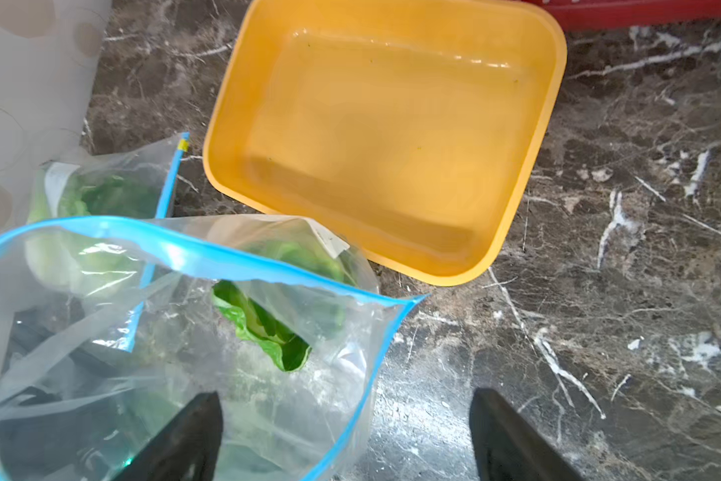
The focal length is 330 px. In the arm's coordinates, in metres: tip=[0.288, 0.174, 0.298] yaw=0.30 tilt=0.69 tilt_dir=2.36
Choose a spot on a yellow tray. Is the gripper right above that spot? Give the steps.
Yellow tray: pixel (390, 90)
Going straight down, the gripper lands at: (442, 306)
Gap right in the picture: about -0.051 m
Gap up in the picture: about 0.235 m
Picture right, in the arm's axes = (cos(yaw), sin(yaw)) = (cos(0.30), sin(0.30)) = (0.955, 0.296)
Picture up, in the arm's axes = (-sin(yaw), cos(yaw)) = (-0.296, 0.955)
Move = gap right * picture right + gap up * picture up = -0.051 * (0.955, 0.296) + 0.235 * (-0.296, 0.955) = (-0.118, 0.209) m
Goal = tip + move = (0.288, 0.174) + (-0.118, 0.209) = (0.170, 0.383) m
Distance to move = sqrt((-0.118)^2 + 0.209^2) = 0.240 m
Lined up (within 0.02 m)? 0.240 >= 0.02, so no
